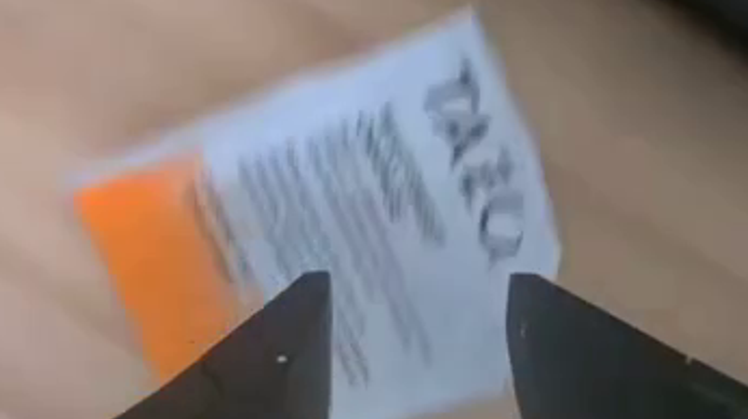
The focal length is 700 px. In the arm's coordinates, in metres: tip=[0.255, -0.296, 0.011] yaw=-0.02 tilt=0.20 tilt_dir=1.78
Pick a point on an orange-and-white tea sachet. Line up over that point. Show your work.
Orange-and-white tea sachet: pixel (327, 232)
Spot straight below the gripper: (425, 265)
Gap right in the picture: about -0.018 m
Gap up in the picture: about 0.007 m
Picture right, in the arm's axes = (cos(yaw), sin(yaw)) = (cos(-0.02), sin(-0.02)) = (1.000, -0.020)
Picture up, in the arm's axes = (-sin(yaw), cos(yaw)) = (0.020, 1.000)
Move = gap right * picture right + gap up * picture up = -0.018 * (1.000, -0.020) + 0.007 * (0.020, 1.000) = (-0.018, 0.007) m
Goal = tip + move = (0.255, -0.296) + (-0.018, 0.007) = (0.237, -0.289) m
Length of the move = sqrt((-0.018)^2 + 0.007^2) = 0.019 m
Lined up to begin with (within 0.02 m)? 0.019 < 0.02, so yes
